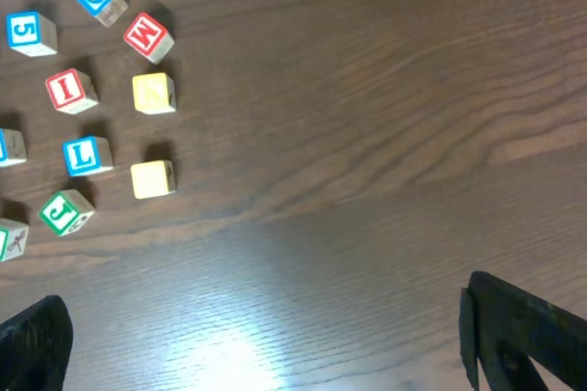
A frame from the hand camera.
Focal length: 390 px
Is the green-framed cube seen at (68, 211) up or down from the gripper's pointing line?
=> down
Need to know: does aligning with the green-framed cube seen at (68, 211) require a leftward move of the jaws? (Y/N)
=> Y
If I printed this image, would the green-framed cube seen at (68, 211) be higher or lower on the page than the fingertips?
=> higher
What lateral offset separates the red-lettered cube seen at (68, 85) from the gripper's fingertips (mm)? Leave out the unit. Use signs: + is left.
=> 170
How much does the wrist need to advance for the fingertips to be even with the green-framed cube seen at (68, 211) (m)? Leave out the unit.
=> 0.232
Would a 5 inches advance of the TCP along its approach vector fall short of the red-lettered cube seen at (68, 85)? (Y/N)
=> Y
